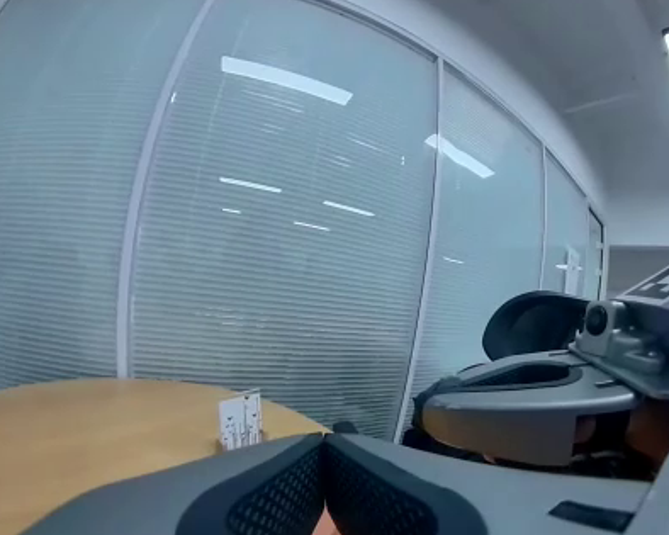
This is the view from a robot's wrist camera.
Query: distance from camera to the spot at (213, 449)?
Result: 414 millimetres
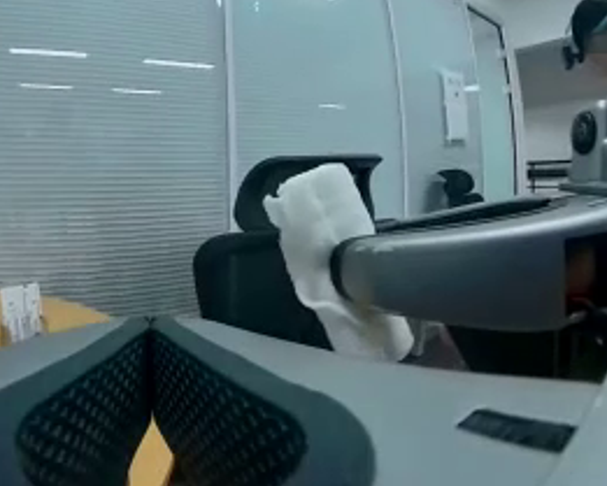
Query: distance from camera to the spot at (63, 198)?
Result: 927 millimetres
